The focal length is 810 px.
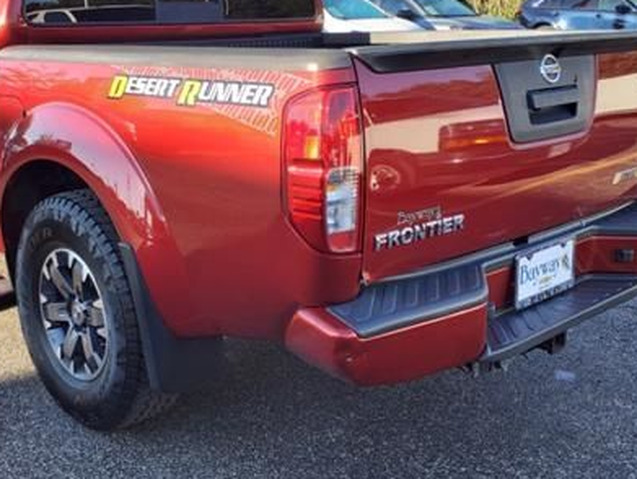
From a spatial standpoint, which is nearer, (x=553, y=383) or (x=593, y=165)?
(x=593, y=165)

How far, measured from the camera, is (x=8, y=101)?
3021mm

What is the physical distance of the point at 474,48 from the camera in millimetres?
2350

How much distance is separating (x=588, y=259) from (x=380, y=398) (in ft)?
3.16

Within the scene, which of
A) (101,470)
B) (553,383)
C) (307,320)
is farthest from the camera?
(553,383)

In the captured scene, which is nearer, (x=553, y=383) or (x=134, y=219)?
(x=134, y=219)

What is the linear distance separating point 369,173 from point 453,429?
1.34m

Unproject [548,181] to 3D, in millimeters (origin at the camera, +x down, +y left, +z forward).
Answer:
(-191, -745, 2712)

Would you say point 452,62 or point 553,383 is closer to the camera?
point 452,62

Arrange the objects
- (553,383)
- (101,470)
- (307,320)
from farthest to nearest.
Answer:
(553,383), (101,470), (307,320)

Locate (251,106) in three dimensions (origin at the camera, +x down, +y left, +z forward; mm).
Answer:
(-365, 183, 2195)

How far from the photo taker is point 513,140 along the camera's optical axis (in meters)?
2.52

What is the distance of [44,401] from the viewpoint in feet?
10.6

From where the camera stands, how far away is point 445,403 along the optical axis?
3295mm

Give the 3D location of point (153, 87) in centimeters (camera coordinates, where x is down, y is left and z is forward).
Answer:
(-47, 51, 244)

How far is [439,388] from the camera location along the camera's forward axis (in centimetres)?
341

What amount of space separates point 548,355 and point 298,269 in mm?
1926

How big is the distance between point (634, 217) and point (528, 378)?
2.69ft

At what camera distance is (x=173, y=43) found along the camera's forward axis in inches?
144

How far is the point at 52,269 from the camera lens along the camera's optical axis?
3005 millimetres

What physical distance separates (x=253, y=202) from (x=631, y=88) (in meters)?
1.58

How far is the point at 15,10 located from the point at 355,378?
204 centimetres

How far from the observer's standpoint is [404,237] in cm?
230
